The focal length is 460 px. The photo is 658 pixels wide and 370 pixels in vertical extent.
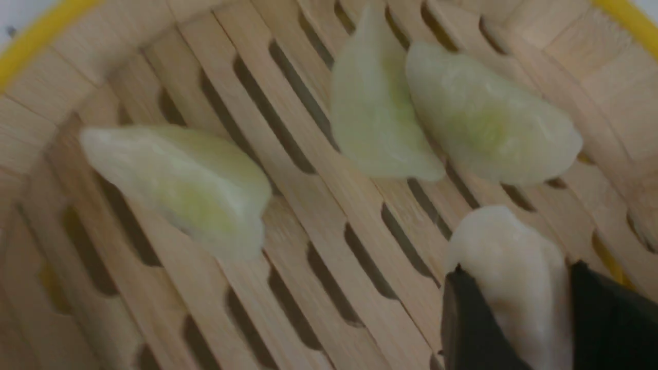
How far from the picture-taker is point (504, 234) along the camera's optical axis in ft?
0.418

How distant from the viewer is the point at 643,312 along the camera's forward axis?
0.100m

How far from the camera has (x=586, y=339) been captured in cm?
11.0

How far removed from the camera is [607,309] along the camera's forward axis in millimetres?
102

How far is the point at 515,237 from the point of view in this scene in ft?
0.412

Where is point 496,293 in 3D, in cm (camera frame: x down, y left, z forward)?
(2.6, -4.3, 12.0)

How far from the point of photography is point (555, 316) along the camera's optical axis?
0.380ft

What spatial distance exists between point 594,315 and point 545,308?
11mm

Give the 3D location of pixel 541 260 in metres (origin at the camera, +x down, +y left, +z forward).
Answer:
(0.018, -0.055, 0.121)

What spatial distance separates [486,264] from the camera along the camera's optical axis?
12.6 cm

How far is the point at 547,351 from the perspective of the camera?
110 millimetres

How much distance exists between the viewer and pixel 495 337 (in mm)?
92

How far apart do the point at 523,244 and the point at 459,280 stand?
0.024m

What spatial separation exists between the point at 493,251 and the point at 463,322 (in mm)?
36

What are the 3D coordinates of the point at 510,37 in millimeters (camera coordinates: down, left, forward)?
(-62, -73, 190)
